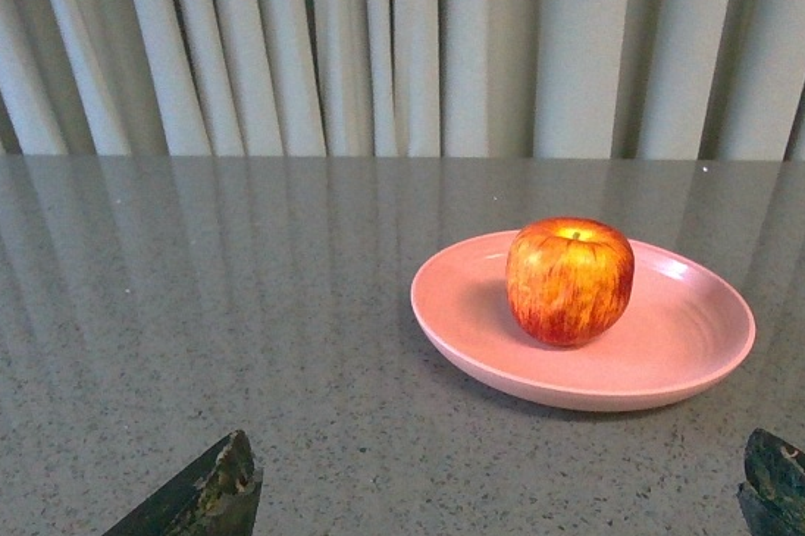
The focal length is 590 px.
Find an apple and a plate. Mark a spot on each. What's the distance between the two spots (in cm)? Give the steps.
Apple: at (572, 281), depth ≈ 29.5 cm
Plate: at (686, 338), depth ≈ 33.7 cm
Gap across the image ≈ 8.2 cm
Depth gap = 33.7 - 29.5 = 4.2 cm
Distance = √(gap across the image² + depth gap²) = √(8.2² + 4.2²) = 9.2 cm
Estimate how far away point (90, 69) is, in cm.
65.2
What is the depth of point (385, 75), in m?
0.670
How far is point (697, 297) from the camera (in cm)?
36.3
